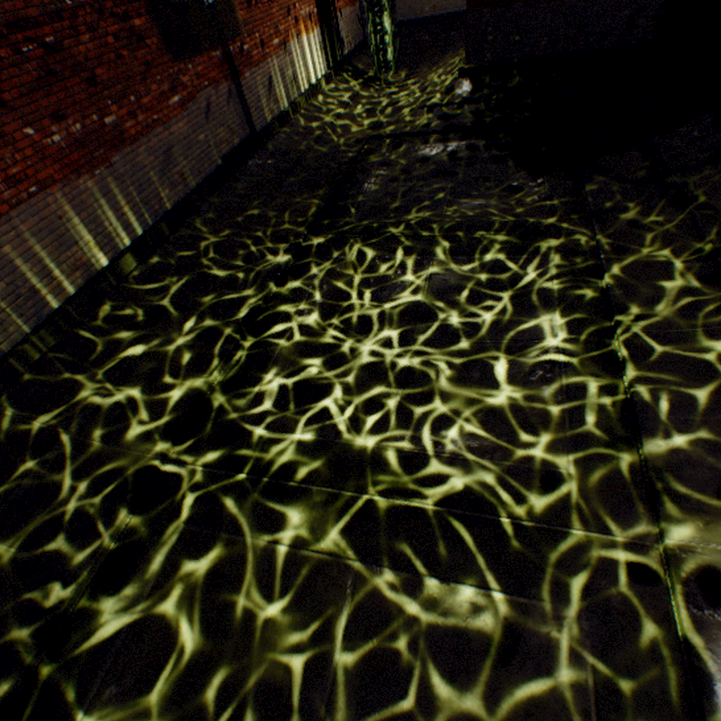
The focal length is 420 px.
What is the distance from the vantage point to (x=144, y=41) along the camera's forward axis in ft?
23.1

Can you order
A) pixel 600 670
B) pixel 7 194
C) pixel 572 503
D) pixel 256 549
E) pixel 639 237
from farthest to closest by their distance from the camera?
pixel 639 237 > pixel 7 194 > pixel 256 549 > pixel 572 503 > pixel 600 670

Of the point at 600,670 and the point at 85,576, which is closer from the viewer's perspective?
the point at 600,670

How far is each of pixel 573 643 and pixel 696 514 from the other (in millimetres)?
1486

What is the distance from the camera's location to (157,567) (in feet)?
13.8

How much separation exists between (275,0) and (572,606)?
46.3ft

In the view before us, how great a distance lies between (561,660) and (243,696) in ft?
8.18

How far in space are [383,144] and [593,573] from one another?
421 inches

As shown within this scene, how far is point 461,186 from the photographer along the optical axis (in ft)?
29.5

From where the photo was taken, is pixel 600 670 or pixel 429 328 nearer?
pixel 600 670

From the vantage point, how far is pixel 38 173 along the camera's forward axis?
5640mm

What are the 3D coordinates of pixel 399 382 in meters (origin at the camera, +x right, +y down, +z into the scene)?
(0.51, 0.27, 5.47)

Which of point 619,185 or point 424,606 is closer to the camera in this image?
point 424,606

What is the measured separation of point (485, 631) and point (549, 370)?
2.93m

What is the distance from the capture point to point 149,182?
7.41m

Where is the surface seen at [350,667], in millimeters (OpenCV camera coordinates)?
(-76, 2460, 3476)

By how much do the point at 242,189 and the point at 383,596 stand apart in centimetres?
832

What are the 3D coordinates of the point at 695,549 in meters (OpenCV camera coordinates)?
(2.64, 1.49, 3.36)

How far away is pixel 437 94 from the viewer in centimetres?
1172

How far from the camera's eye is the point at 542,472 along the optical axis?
165 inches

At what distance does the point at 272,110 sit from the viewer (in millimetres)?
11068

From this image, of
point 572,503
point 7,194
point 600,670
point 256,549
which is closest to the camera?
point 600,670

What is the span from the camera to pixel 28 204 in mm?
5549
